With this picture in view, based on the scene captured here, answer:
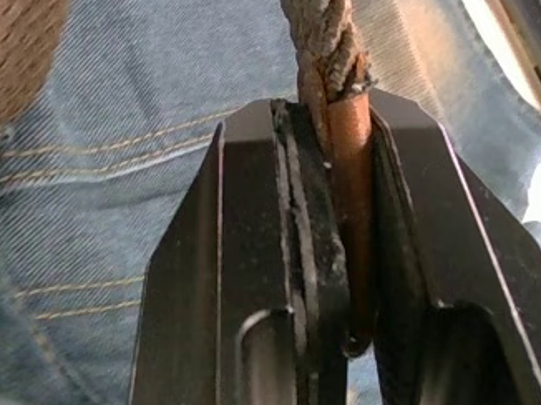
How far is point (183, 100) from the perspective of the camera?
0.217 m

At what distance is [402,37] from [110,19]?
0.205m

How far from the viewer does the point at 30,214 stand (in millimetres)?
157

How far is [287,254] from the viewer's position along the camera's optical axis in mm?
64

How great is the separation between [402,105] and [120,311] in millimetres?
108

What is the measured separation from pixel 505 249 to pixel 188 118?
0.530ft

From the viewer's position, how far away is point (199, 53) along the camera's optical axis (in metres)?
0.234

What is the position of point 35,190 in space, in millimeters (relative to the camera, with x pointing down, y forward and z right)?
(-3, 160, -58)

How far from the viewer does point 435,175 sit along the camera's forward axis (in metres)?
0.071

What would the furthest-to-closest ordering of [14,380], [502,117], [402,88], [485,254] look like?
[502,117] > [402,88] > [14,380] > [485,254]

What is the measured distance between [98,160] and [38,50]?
46mm

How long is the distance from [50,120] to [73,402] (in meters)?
0.070

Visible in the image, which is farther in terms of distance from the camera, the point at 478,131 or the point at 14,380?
the point at 478,131

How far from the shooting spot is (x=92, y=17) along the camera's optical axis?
0.656ft

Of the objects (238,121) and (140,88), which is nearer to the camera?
(238,121)

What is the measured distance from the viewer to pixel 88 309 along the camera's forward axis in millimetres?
161

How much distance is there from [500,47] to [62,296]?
475 mm

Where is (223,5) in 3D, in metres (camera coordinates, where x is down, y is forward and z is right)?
(-0.079, 0.256, -0.019)

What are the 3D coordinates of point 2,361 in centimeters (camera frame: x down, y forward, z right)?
(3.3, 14.2, -5.7)

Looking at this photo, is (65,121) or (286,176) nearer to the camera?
(286,176)

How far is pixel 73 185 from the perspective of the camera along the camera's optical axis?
0.170m

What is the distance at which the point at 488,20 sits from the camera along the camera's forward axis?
1.771 ft

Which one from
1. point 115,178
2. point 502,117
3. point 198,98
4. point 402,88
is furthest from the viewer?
point 502,117
